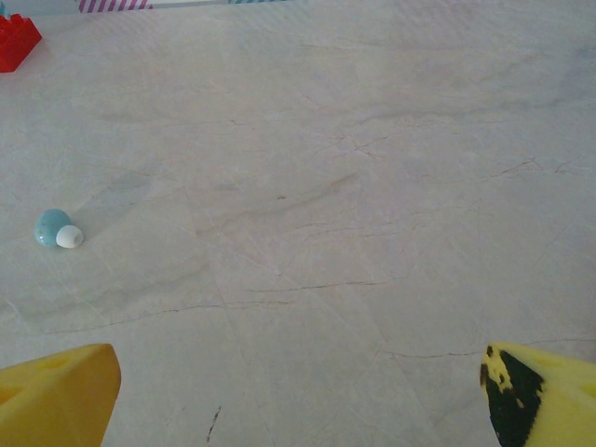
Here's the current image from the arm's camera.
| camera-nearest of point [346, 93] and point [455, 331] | point [455, 331] |
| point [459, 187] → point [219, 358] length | 0.15 m |
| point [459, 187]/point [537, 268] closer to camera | point [537, 268] |
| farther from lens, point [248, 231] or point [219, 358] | point [248, 231] |
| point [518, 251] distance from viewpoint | 0.17 m |
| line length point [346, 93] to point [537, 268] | 0.17 m |
